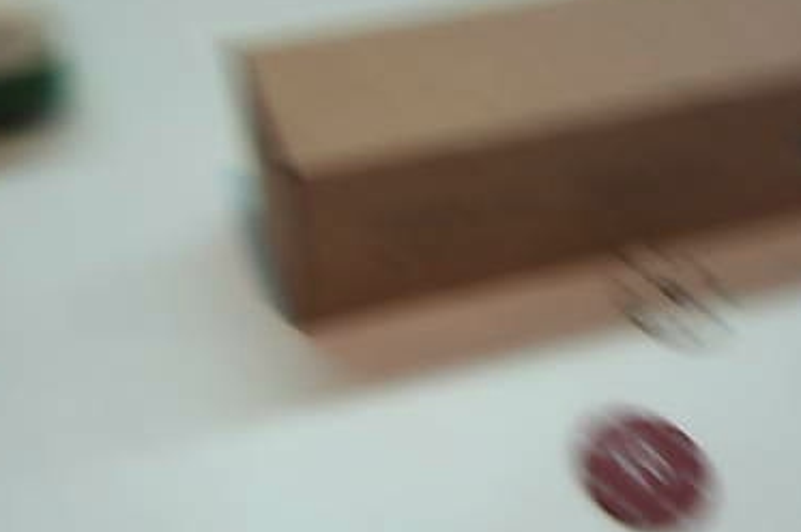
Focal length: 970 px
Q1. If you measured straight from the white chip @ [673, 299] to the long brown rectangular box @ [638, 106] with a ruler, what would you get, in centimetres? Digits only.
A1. 7.5

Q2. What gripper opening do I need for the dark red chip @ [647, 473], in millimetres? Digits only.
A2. 40

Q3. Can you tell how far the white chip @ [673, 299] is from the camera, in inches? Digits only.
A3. 13.3

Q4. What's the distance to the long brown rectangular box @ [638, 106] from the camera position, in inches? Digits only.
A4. 11.8

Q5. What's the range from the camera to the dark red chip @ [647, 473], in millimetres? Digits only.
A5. 293

